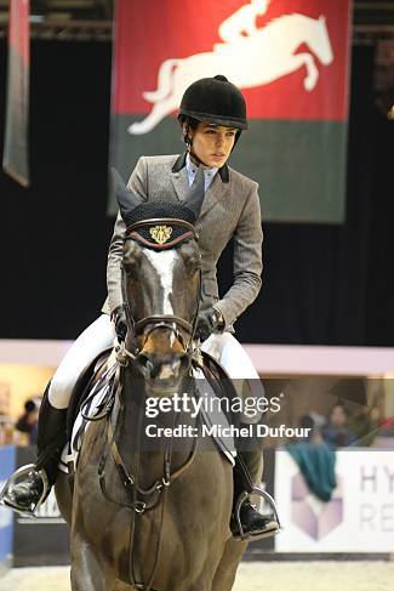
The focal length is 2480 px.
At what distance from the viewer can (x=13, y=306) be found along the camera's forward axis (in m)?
31.5

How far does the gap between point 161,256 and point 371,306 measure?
26431 mm

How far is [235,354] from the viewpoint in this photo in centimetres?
920

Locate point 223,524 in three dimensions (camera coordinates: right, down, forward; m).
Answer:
(0.09, 0.76, 8.24)

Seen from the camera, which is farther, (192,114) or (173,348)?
(192,114)

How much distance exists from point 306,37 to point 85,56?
50.7 ft

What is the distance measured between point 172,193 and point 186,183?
0.10 meters

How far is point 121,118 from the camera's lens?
50.1 ft

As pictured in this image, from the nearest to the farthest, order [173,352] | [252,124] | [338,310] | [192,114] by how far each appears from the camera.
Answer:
[173,352], [192,114], [252,124], [338,310]

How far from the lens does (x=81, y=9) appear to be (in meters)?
32.3

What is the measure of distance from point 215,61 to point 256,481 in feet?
21.8

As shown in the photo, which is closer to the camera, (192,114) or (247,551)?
(192,114)

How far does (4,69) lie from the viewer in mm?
30596

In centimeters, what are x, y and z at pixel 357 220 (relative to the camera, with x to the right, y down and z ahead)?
(196, -92, 3035)

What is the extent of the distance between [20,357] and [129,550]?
20.4 metres

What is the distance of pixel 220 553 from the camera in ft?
27.2

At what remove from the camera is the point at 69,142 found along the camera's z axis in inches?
1227

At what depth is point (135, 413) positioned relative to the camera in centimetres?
741

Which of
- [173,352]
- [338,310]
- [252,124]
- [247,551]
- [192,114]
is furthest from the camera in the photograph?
[338,310]

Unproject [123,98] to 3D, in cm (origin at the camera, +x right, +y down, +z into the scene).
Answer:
(-46, -121, 1533)

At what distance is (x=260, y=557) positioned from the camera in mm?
18724

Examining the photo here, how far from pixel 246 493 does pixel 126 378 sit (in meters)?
1.64

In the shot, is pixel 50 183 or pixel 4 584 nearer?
pixel 4 584
